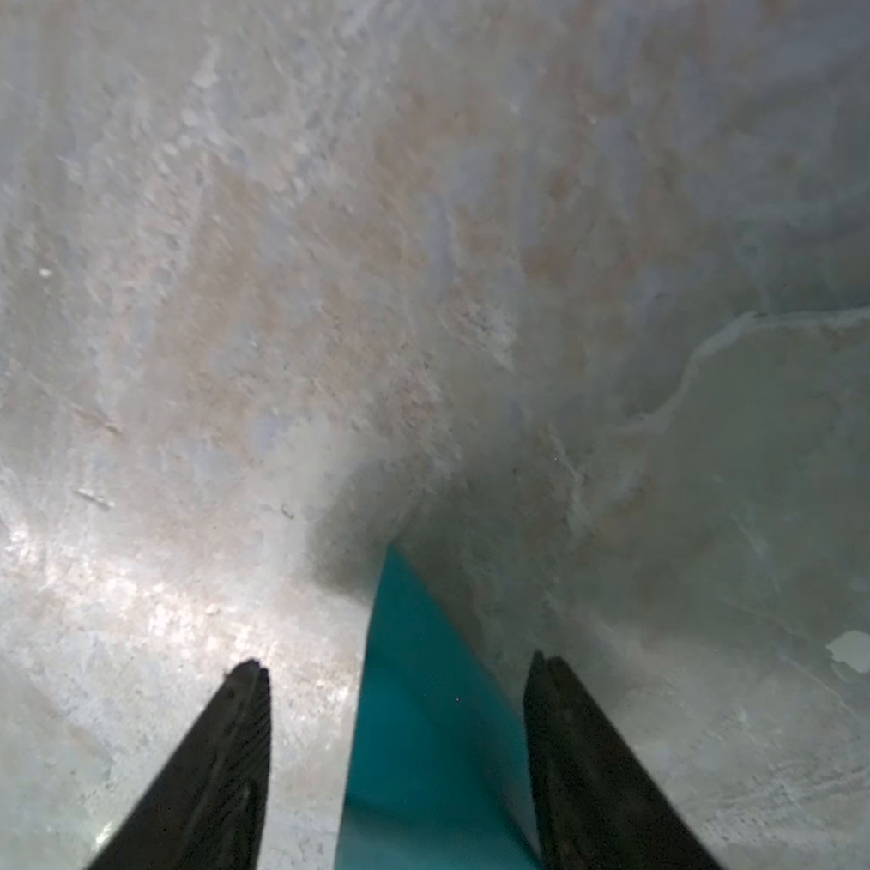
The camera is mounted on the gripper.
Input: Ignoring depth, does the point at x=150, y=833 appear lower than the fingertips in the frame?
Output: yes
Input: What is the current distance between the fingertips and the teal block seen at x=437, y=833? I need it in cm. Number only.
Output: 1.4
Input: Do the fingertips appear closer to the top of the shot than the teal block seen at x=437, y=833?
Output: yes
